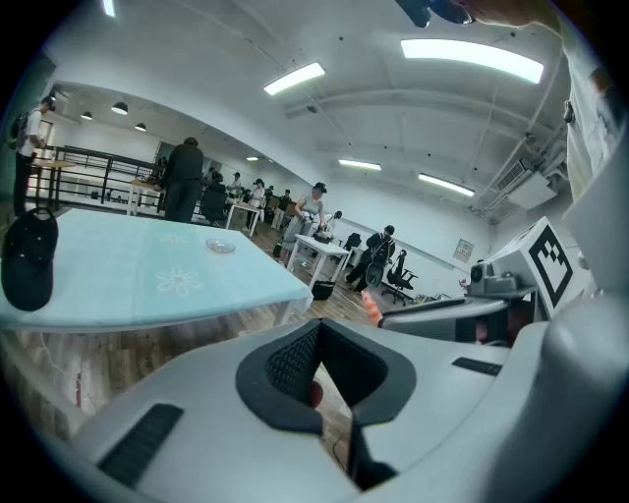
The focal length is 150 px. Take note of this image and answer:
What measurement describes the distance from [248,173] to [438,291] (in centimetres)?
787.1

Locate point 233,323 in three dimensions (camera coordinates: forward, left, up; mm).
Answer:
(1111, 711, -637)

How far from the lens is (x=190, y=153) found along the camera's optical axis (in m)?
1.310

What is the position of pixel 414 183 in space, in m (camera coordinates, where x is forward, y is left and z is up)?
(3.647, -2.848, 1.943)

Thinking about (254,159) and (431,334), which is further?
(254,159)

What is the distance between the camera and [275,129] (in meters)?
3.151

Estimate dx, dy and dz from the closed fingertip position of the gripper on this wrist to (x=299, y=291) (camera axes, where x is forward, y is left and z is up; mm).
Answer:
(558, 85, -137)

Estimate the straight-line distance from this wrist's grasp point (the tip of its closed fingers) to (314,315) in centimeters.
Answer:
175.7

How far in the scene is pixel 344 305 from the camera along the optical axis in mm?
2221

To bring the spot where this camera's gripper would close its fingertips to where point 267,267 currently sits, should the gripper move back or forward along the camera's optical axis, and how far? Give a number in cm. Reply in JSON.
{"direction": "forward", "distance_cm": 64.4}

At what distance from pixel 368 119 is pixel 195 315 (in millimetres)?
3827

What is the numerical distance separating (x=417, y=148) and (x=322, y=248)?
3.059m

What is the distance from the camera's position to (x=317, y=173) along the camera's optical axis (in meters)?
4.896

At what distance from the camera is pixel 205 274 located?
467 millimetres

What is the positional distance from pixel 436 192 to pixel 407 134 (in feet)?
6.799

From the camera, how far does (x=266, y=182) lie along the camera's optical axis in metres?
5.663

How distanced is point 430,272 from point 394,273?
1484mm

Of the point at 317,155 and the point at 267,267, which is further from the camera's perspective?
the point at 317,155

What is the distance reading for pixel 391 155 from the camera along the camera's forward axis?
3195mm

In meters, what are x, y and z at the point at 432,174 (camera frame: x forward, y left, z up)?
(2.878, -2.883, 1.871)

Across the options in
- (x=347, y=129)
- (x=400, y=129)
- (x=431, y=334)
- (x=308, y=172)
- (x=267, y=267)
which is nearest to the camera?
(x=431, y=334)

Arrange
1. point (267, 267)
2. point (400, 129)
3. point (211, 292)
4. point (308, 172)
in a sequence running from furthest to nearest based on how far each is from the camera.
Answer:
point (308, 172), point (400, 129), point (267, 267), point (211, 292)

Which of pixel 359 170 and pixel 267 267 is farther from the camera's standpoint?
pixel 359 170

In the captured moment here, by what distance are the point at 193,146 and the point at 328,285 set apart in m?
2.627

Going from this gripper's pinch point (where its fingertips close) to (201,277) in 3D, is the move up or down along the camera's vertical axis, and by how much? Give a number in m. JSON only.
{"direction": "down", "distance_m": 0.043}

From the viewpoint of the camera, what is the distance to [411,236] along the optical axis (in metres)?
3.953

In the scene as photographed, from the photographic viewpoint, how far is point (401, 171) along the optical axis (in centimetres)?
354.0
